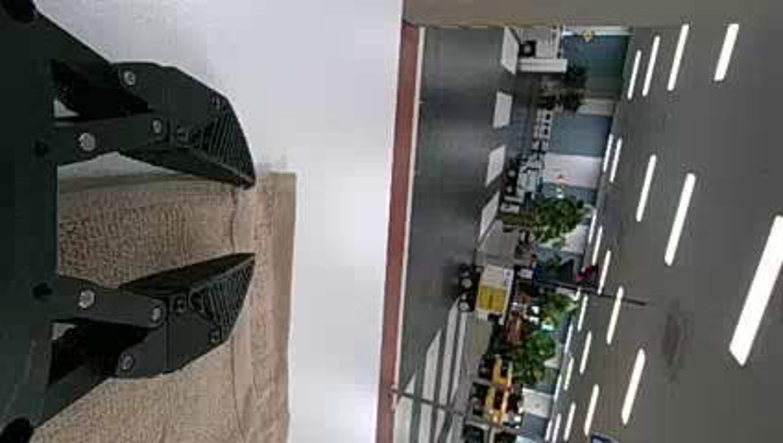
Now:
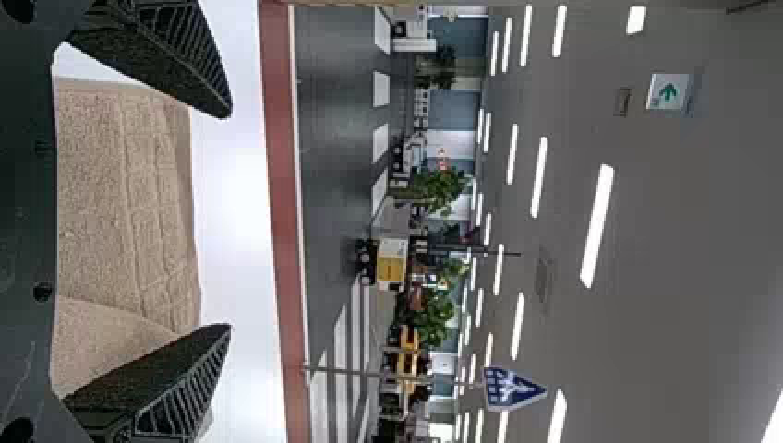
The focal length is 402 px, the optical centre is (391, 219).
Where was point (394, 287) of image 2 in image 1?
[493, 317]
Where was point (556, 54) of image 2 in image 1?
[719, 78]
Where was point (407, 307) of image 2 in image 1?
[503, 336]
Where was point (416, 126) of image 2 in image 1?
[534, 148]
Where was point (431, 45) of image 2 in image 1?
[561, 65]
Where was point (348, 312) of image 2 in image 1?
[442, 337]
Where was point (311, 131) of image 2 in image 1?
[427, 152]
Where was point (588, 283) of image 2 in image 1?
[741, 358]
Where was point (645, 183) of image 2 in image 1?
out of view
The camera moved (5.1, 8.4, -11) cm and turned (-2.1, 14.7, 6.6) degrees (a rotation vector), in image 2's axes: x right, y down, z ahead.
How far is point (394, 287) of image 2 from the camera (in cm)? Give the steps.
In image 1: (493, 317)
Lens distortion: small
Corrected for the turn = (493, 317) rotated by (2.1, -14.7, -6.6) degrees = (397, 292)
Disparity in y = 292 - 287 = 5 px, too small to triangulate
Depth ≈ 586.8 cm
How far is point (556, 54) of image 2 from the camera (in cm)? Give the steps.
In image 1: (719, 78)
Lens distortion: small
Corrected for the turn = (719, 78) rotated by (2.1, -14.7, -6.6) degrees = (562, 57)
Disparity in x = 562 - 556 = 6 px, too small to triangulate
Depth ≈ 575.1 cm
